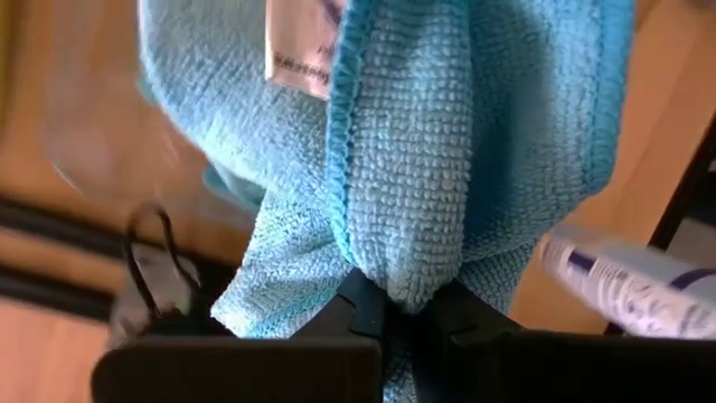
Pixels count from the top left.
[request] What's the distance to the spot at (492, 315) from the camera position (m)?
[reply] Roughly 0.067 meters.
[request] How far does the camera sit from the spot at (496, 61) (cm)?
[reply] About 9.4 centimeters.
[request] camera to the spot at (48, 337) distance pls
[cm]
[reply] 29.5 centimeters.
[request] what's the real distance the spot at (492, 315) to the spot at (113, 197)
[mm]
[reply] Roughly 317 millimeters.
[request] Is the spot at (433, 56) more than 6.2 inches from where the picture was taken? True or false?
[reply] False
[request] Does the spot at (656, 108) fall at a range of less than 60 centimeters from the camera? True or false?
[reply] True
